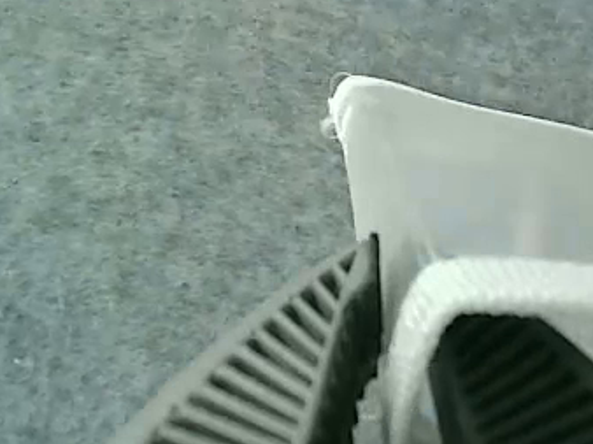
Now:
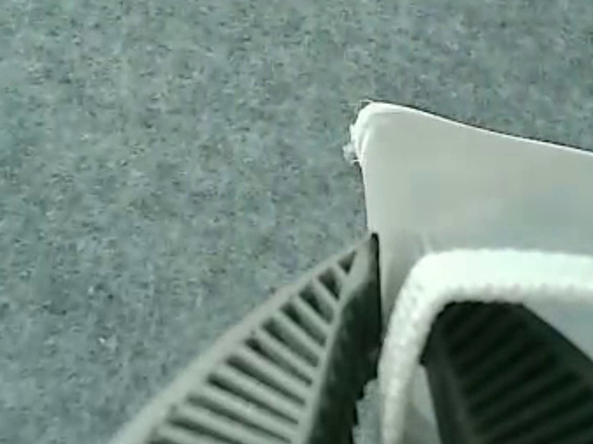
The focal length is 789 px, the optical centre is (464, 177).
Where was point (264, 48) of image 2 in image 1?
[144, 44]
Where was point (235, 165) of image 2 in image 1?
[131, 167]
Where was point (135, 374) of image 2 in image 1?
[57, 389]
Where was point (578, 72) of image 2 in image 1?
[468, 22]
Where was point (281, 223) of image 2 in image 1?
[186, 217]
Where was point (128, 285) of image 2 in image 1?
[37, 302]
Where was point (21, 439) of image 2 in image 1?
out of view
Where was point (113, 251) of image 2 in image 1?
[16, 271]
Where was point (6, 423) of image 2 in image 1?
out of view
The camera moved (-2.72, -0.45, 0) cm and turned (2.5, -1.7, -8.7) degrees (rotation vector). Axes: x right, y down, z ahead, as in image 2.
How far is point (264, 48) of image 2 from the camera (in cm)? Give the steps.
In image 1: (144, 44)
Lens distortion: small
Corrected for the turn = (144, 44) rotated by (-2.5, 1.7, 8.7) degrees = (194, 36)
Disparity in x = 194 - 264 = -70 px
Pixels from centre = 194 - 464 = -270 px
Depth = (focal length * move right - pixels from centre * move ahead) / disparity = (789 * (-2.72) - (-270) * 0) / (-70) = (-2146.08 - 0) / (-70) = -2146.08 / (-70) = 30.7 cm
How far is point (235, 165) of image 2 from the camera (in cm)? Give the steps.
In image 1: (131, 167)
Lens distortion: small
Corrected for the turn = (131, 167) rotated by (-2.5, 1.7, 8.7) degrees = (161, 153)
Disparity in x = 161 - 235 = -74 px
Pixels from centre = 161 - 464 = -303 px
Depth = (focal length * move right - pixels from centre * move ahead) / disparity = (789 * (-2.72) - (-303) * 0) / (-74) = (-2146.08 - 0) / (-74) = -2146.08 / (-74) = 29.0 cm
